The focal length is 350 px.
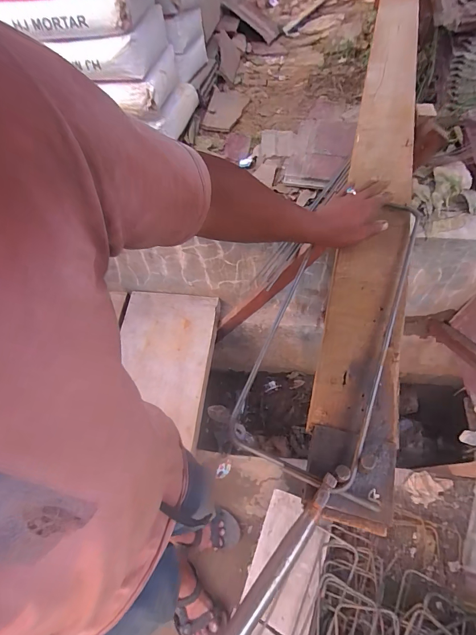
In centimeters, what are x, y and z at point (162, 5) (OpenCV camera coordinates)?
(-25.9, -107.2, 120.1)

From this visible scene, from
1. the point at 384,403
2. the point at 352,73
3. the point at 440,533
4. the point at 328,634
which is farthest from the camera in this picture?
the point at 352,73

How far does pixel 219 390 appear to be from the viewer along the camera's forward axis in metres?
1.946

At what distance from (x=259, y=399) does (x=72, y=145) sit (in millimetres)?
1792

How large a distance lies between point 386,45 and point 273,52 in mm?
1114

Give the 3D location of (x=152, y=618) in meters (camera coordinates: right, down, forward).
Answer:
(-0.177, 0.625, 0.730)

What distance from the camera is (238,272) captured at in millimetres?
1400

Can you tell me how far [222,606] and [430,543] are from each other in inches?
25.31

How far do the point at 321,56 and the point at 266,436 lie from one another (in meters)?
1.938

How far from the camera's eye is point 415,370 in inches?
68.59

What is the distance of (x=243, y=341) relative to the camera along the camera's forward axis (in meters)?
1.820

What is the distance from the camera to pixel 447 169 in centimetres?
118.0

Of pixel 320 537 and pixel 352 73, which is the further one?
pixel 352 73

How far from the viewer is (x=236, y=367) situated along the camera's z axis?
1.921 metres

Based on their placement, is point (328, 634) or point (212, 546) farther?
point (212, 546)

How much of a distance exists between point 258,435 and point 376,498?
144.1 cm

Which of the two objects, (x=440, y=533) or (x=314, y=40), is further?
(x=314, y=40)

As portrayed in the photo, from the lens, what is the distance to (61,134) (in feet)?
0.641

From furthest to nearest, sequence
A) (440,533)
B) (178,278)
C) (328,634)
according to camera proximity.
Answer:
(178,278), (440,533), (328,634)

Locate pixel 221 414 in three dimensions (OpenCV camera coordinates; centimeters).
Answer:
(-9.0, 52.9, 191.8)

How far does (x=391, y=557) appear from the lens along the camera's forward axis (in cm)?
106.3

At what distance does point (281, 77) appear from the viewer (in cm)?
171.7

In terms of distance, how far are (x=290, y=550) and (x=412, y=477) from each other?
3.257 feet
